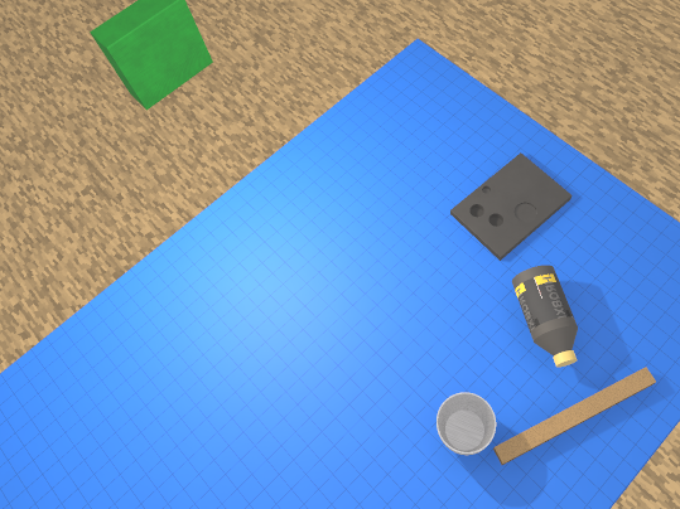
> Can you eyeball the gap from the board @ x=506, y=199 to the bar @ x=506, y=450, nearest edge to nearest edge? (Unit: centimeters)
about 23.8 centimetres
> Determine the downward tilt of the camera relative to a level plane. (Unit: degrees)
about 64°
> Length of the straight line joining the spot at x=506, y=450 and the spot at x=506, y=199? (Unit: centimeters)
about 38.5 centimetres
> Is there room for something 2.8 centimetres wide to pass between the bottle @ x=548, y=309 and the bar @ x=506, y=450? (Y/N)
Y
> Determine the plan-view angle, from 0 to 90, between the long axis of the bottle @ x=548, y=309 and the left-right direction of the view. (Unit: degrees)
about 78°
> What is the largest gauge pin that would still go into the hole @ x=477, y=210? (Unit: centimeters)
about 2.4 centimetres
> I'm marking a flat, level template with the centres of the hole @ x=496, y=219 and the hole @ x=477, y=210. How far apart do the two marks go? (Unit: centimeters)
about 3.4 centimetres
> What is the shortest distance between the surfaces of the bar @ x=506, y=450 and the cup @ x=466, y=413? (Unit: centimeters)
about 1.1 centimetres
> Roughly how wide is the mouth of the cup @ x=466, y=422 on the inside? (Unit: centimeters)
about 7.4 centimetres
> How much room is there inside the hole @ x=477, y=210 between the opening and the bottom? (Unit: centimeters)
about 1.3 centimetres
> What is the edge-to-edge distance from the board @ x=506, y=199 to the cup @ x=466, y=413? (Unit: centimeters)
about 22.6 centimetres
